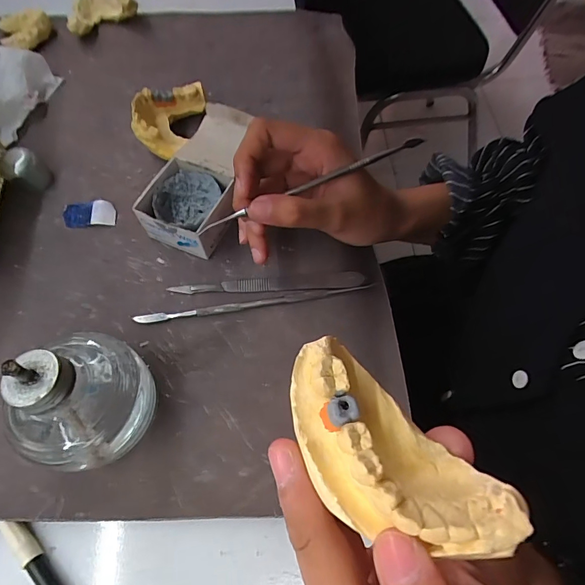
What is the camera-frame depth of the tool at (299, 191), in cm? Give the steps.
Edge pixels: (200, 231), (423, 138)
True span across the line of sight ≈ 15.2 cm
Apparent span = √((423 - 200)² + (231 - 138)²) = 242 px
Focal length ≈ 400 px
Depth = focal length · true span / apparent span = 400 · 15.2 / 242 = 25.1 cm
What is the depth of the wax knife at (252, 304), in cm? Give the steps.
Edge pixels: (133, 321), (369, 287)
True span across the line of sight ≈ 16.9 cm
Apparent span = √((369 - 133)² + (321 - 287)²) = 238 px
Depth = focal length · true span / apparent span = 400 · 16.9 / 238 = 28.4 cm
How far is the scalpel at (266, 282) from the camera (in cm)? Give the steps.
Edge pixels: (167, 290), (365, 278)
True span across the line of sight ≈ 14.4 cm
Apparent span = √((365 - 167)² + (290 - 278)²) = 198 px
Depth = focal length · true span / apparent span = 400 · 14.4 / 198 = 29.1 cm
